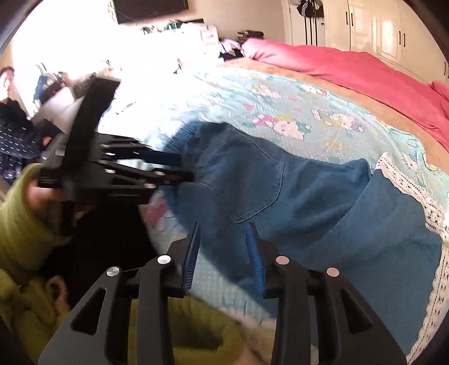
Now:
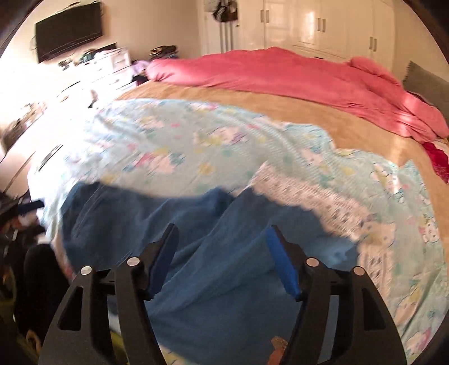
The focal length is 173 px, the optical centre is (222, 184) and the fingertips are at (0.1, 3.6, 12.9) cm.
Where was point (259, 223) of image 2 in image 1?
[391, 201]
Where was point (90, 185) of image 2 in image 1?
[212, 126]
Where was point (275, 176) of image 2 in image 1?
[393, 167]
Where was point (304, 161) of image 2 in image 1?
[406, 164]
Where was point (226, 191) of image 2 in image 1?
[368, 164]
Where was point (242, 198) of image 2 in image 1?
[378, 175]
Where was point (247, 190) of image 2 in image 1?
[379, 170]
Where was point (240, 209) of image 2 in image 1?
[379, 184]
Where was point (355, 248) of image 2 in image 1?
[440, 247]
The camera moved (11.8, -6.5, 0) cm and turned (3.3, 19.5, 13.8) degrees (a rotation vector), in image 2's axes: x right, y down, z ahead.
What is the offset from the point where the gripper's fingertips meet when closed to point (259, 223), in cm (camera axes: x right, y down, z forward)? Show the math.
Match in image 1: (391, 201)
Lens distortion: too large to triangulate
Estimated depth ≈ 21.6 cm
Right of the camera ≈ 4.8 cm
Down from the camera ≈ 5.1 cm
Offset = (right, down, depth) - fingertips = (4.8, 5.1, 21.6) - (0.1, 3.6, 12.9) = (4.7, 1.5, 8.7) cm
Between the fingers? no
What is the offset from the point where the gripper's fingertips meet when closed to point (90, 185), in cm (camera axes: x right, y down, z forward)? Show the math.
Match in image 1: (212, 126)
Lens distortion: too large to triangulate
Estimated depth ≈ 23.2 cm
Right of the camera ≈ -22.8 cm
Down from the camera ≈ 0.1 cm
Offset = (right, down, depth) - fingertips = (-22.8, 0.1, 23.2) - (0.1, 3.6, 12.9) = (-22.9, -3.5, 10.3) cm
Between the fingers? no
